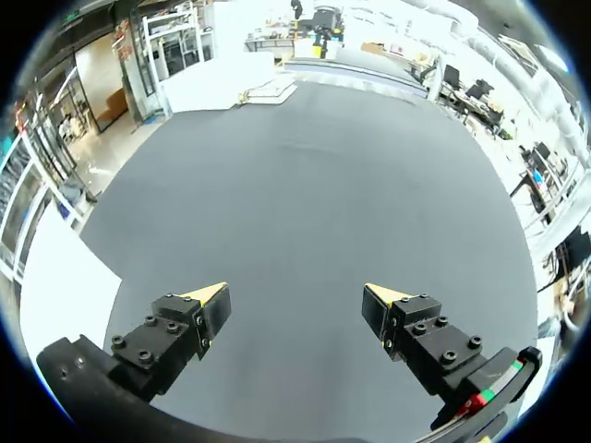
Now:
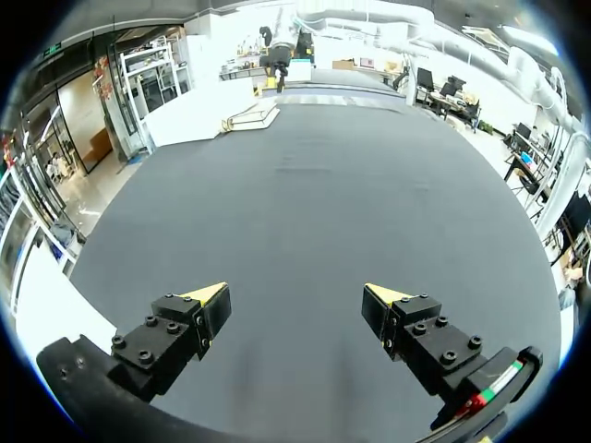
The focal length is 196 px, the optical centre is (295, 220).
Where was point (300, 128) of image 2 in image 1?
[313, 108]
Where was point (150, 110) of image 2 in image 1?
[170, 72]
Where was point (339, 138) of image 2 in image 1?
[349, 123]
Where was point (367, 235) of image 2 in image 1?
[354, 219]
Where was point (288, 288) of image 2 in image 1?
[274, 255]
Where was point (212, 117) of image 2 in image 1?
[230, 89]
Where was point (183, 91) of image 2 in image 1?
[205, 56]
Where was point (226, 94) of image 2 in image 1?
[246, 67]
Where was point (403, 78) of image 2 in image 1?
[431, 72]
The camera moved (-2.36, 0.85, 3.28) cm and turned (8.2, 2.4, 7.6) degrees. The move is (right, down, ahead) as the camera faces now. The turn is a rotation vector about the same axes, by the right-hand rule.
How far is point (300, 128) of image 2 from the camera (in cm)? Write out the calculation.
Match in image 1: (313, 108)
Lens distortion: too large to triangulate
Estimated depth ~ 56.6 cm
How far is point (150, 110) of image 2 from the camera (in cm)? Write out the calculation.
Match in image 1: (170, 72)
Lens distortion: too large to triangulate
Estimated depth ~ 235.1 cm
